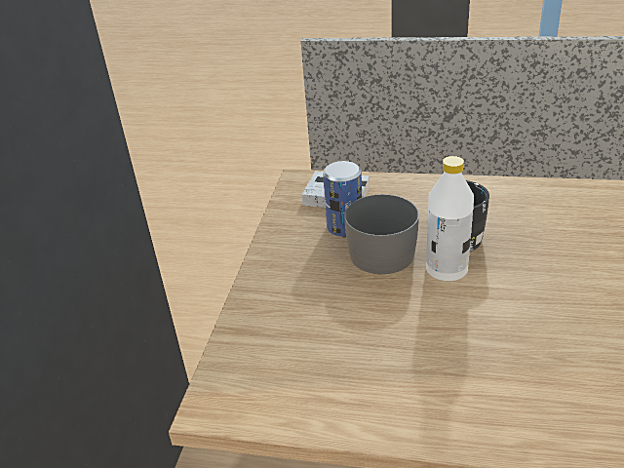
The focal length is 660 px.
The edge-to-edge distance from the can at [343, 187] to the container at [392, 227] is 0.010 meters.
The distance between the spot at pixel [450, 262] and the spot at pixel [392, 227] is 0.153 meters.
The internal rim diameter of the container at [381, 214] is 0.118 meters.
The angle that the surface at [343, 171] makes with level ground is 0 deg.
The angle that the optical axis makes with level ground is 35 deg.
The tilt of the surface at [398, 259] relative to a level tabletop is 84 deg.
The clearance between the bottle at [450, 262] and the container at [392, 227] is 0.018 meters.
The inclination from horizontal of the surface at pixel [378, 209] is 87 deg.
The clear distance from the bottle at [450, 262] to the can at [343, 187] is 0.142 meters.
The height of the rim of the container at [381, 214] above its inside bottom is 0.081 meters.
